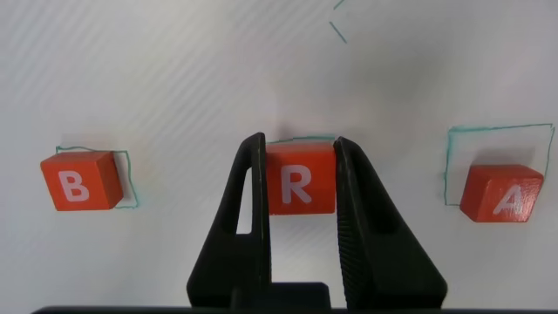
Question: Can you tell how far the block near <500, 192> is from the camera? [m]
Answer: Estimated at 0.148m.

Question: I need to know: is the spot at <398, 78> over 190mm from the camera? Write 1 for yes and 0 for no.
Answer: 0

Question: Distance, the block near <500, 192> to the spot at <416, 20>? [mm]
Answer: Around 100mm.

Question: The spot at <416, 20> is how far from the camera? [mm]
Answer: Around 132mm.

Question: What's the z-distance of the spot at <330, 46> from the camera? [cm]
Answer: Its depth is about 13.6cm.

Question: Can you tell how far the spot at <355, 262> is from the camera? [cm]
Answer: Close to 8.2cm.

